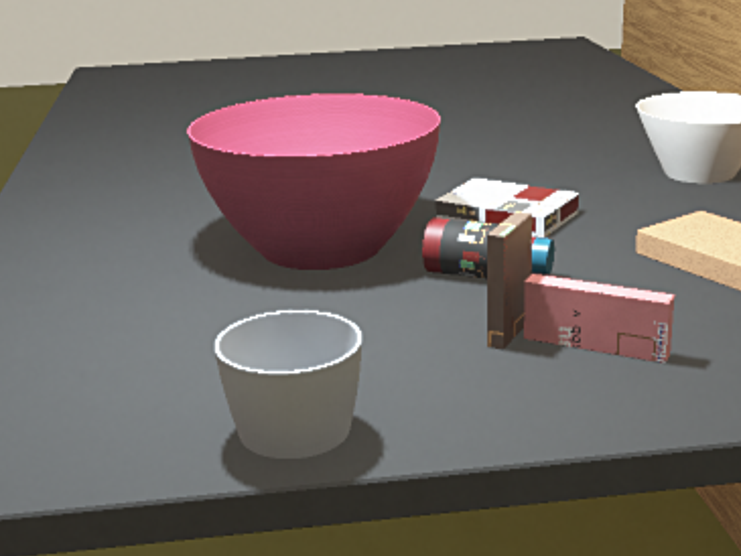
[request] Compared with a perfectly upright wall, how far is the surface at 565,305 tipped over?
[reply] Approximately 0 deg
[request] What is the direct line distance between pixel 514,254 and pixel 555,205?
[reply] Approximately 26 centimeters
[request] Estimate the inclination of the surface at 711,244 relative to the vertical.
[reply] Approximately 88 deg
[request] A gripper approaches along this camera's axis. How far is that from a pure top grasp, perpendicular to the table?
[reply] Approximately 68 deg
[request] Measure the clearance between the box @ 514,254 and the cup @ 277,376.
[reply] Approximately 13 centimeters
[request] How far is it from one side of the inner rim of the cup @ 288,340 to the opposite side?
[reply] Approximately 9 centimeters
